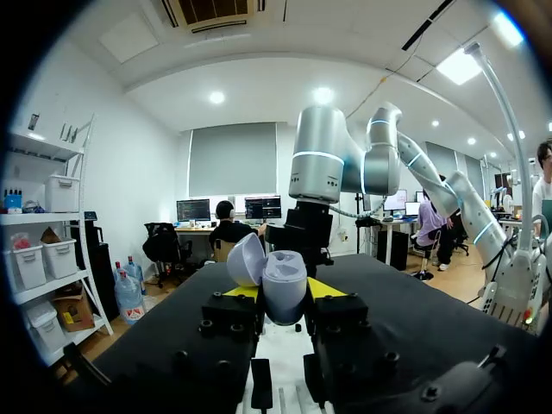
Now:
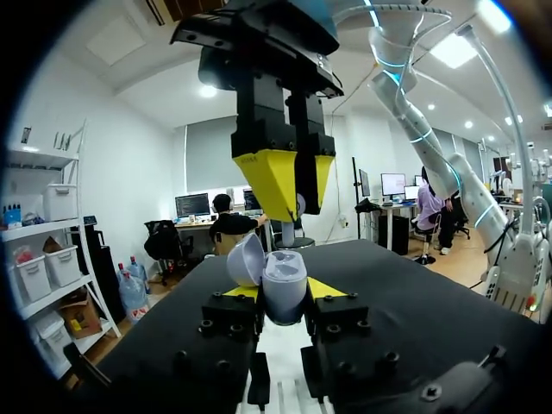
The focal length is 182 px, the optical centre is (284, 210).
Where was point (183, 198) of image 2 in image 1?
[184, 202]
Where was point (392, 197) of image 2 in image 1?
[392, 212]
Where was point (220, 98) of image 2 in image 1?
[228, 105]
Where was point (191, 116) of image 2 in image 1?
[197, 121]
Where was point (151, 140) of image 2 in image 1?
[156, 141]
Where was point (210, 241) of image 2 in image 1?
[209, 248]
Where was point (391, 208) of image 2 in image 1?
[391, 223]
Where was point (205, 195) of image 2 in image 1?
[207, 201]
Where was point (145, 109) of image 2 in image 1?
[152, 110]
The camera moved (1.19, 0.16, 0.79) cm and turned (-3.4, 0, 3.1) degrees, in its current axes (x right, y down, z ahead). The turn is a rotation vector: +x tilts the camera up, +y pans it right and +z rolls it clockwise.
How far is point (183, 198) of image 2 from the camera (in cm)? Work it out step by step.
Match in image 1: (184, 202)
Lens distortion: too large to triangulate
Depth ≈ 252.7 cm
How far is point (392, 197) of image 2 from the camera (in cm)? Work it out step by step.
Match in image 1: (392, 212)
Lens distortion: too large to triangulate
Depth ≈ 256.6 cm
